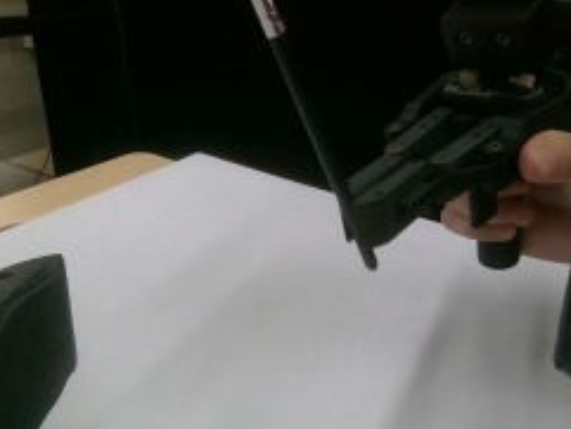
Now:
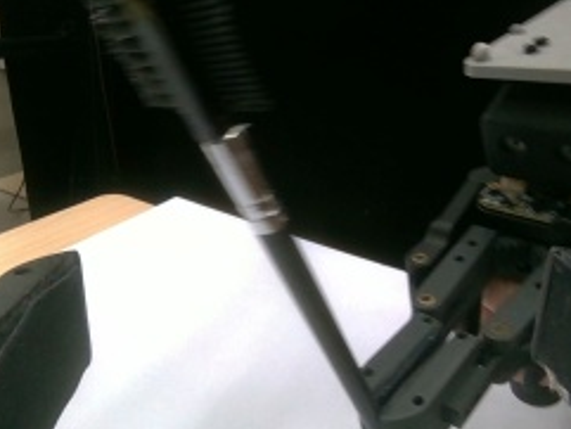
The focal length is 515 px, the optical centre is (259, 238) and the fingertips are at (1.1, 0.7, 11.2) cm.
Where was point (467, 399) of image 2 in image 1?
[414, 199]
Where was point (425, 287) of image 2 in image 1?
[395, 142]
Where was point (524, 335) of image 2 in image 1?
[461, 162]
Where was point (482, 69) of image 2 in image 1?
out of view
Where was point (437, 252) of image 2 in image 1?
[407, 123]
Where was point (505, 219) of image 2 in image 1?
[460, 100]
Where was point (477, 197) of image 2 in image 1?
[442, 88]
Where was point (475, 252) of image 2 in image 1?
[435, 121]
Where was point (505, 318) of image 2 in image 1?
[448, 151]
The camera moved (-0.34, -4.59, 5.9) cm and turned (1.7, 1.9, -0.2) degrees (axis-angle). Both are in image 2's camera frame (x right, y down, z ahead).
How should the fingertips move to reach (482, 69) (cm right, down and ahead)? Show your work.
Same point in image 1: out of view, so can't triangulate
Depth ≈ 16.5 cm
Right of the camera = (x - centre x) × depth / focal length = (482 - 259) × 16.5 / 515 = 7.1 cm
Down from the camera = (y - centre y) × depth / focal length = (69 - 238) × 16.5 / 515 = -5.4 cm
From the fingertips = (right, down, depth) - fingertips = (7.1, -5.4, 16.5) - (1.1, 0.7, 11.2) = (6.0, -6.1, 5.3) cm
Is that point where the fingertips would close? no
